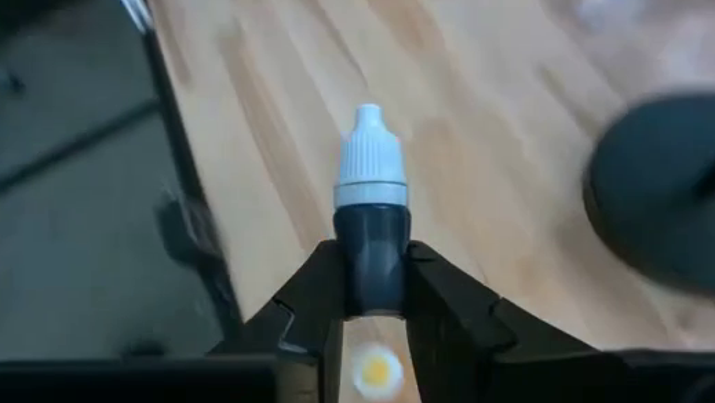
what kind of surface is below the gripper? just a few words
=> a light wooden tabletop
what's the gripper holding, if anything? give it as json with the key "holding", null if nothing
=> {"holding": "small dark bottle with a white cap"}
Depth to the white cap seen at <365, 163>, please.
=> 9.9 centimetres
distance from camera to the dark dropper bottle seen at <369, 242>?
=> 9.4 centimetres
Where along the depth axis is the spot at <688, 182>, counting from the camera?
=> 31.2 centimetres
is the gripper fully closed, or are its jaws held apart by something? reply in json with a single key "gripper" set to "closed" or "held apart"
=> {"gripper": "held apart"}
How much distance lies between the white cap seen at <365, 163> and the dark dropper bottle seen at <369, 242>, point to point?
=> 1.7 centimetres
